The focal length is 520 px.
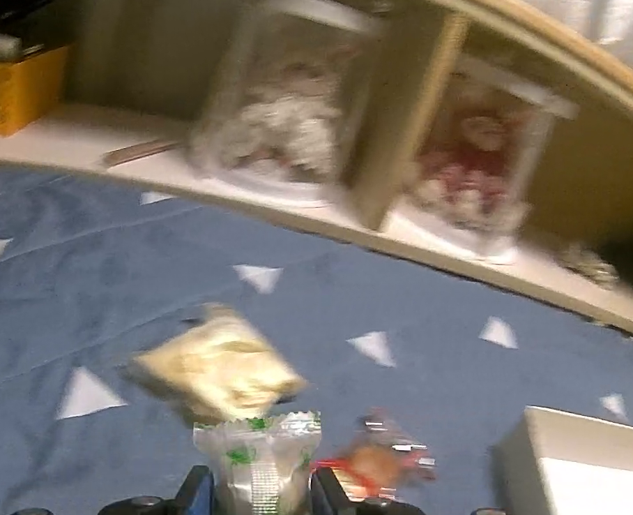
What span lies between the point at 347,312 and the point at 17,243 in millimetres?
275

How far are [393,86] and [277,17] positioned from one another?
143 millimetres

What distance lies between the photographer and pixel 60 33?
66.5 centimetres

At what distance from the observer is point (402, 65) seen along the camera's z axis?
0.522 metres

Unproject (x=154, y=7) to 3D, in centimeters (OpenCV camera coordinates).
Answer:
(-22.0, -37.4, 67.1)

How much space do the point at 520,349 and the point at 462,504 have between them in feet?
0.708

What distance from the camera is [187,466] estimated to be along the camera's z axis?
267 millimetres

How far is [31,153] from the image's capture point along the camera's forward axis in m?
0.494

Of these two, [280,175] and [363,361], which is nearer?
[363,361]

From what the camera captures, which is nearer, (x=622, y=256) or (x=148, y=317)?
(x=148, y=317)

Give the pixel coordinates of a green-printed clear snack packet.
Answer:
(258,477)

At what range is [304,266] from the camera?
0.463 metres

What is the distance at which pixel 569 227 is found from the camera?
0.861 metres

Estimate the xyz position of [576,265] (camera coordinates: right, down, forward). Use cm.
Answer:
(38.0, -0.3, 69.6)

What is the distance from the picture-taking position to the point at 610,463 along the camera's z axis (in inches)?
15.57

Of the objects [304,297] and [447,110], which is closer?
[304,297]

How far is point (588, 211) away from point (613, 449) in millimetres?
570

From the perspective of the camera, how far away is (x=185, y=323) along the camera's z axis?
35.3 cm
